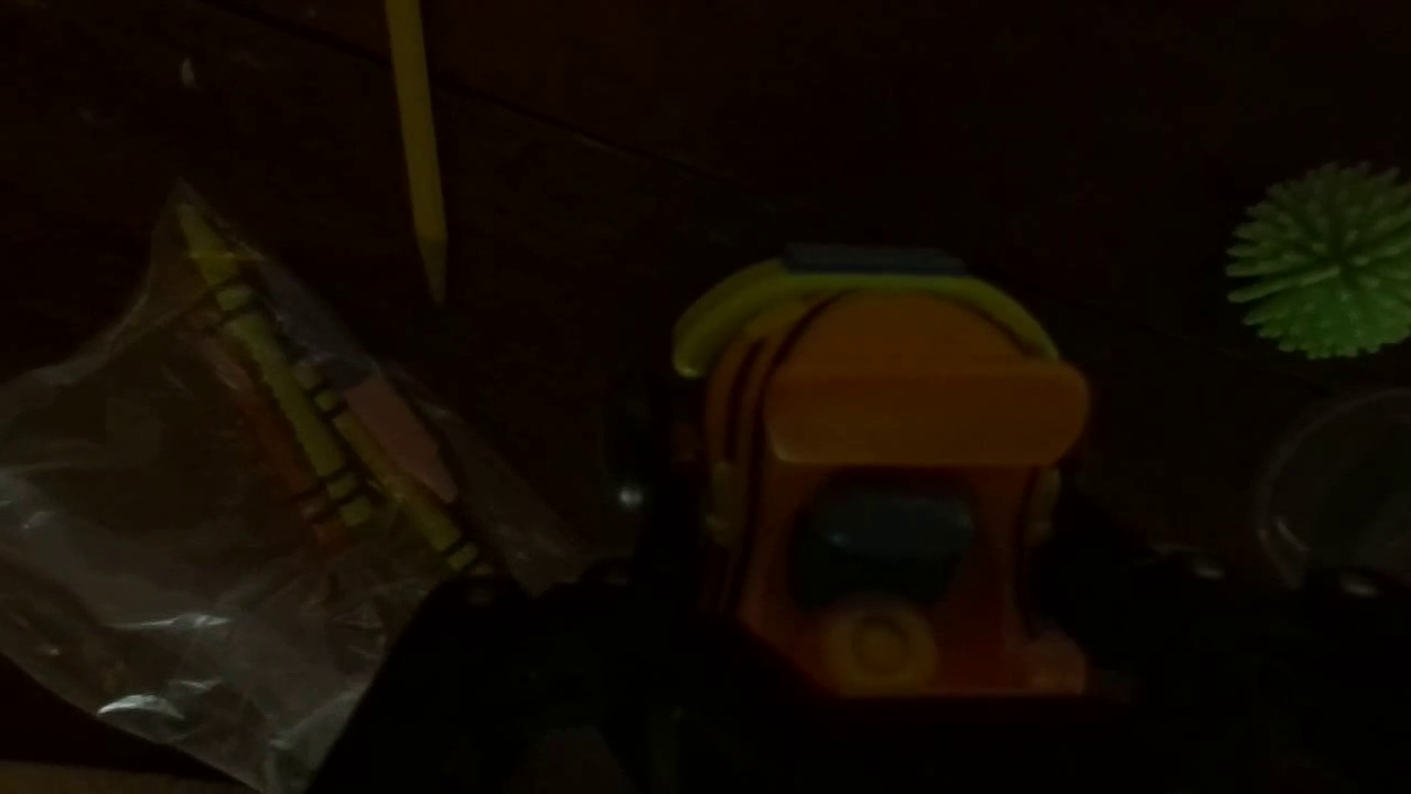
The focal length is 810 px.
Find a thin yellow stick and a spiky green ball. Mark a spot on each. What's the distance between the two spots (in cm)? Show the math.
Thin yellow stick: pixel (418, 132), depth: about 18.2 cm
Spiky green ball: pixel (1328, 265), depth: about 16.4 cm
Offset in the image plane: about 19.4 cm
Depth offset = 18.2 - 16.4 = 1.8 cm
Straight-line distance = sqrt(offset in the image plane^2 + depth offset^2) = sqrt(19.4^2 + 1.8^2) = 19.5 cm
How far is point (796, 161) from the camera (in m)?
0.184
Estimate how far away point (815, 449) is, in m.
0.130
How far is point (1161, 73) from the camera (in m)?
0.176
